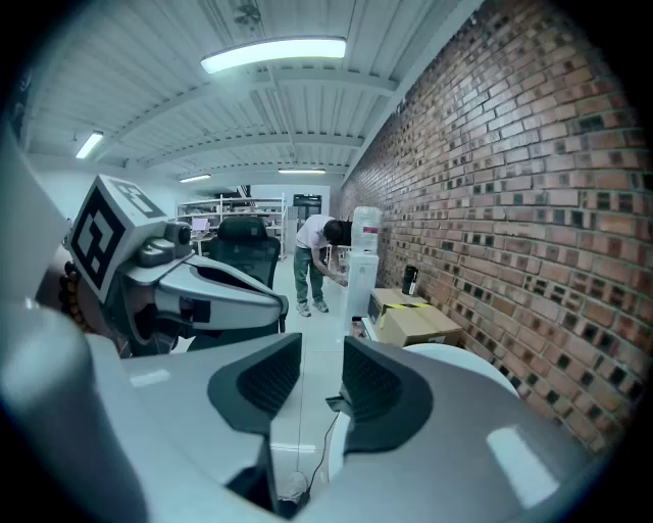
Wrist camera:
Estimate the camera's range to the spot at pixel (241, 345). Round it. Reply in plain English. -> Close to 0.08 m.
Range to the spot at pixel (248, 354)? Round it. Reply in plain English. -> Depth: 0.07 m.
Find the real distance, not the image one, between the spot at pixel (254, 344) and the spot at pixel (233, 382). Round it. Reply in plain English. -> They're about 0.04 m apart.
Can you tell how far the spot at pixel (216, 378) is from the camera? Round it. Reply in plain English. -> 0.05 m.
Measure the straight-line distance from the spot at pixel (241, 345) to the spot at pixel (246, 387). Round it. Reply in plain English. -> It's about 0.03 m.
which of the spot at pixel (254, 344) and the spot at pixel (233, 382) does the camera see from farther away
Reply in plain English. -> The spot at pixel (254, 344), it's more distant.
Estimate the camera's range to the spot at pixel (246, 387). Round it. Reply in plain English. -> I'd say 0.05 m.
